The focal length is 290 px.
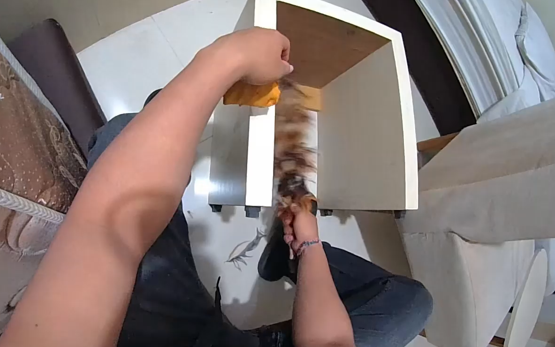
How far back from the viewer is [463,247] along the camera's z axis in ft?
1.826

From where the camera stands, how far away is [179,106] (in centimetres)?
26.6

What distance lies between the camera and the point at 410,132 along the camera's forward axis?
61.6cm

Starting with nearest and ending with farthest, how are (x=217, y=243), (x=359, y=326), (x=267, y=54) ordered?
1. (x=267, y=54)
2. (x=359, y=326)
3. (x=217, y=243)

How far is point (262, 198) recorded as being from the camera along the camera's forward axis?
0.472 metres

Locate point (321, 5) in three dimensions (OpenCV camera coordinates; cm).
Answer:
(10.9, -37.3, 56.6)

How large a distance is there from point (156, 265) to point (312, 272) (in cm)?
30.3

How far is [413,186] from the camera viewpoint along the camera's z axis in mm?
604

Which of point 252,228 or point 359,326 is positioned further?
point 252,228

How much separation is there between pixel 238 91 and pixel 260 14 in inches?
8.95

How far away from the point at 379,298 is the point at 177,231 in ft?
1.311

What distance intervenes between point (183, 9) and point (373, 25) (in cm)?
64.8

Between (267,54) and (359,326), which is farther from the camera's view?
(359,326)

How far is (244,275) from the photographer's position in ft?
2.760

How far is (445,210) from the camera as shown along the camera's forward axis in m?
0.571

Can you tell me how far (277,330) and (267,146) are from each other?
1.133 feet

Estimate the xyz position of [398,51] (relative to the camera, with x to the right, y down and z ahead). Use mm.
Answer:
(310, -299, 634)

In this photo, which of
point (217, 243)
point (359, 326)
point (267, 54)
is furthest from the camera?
point (217, 243)

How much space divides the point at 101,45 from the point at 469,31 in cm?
128.2

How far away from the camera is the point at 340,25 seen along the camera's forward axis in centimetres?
62.0

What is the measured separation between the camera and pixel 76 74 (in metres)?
0.487

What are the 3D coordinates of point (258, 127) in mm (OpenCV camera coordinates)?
(-31, -76, 478)
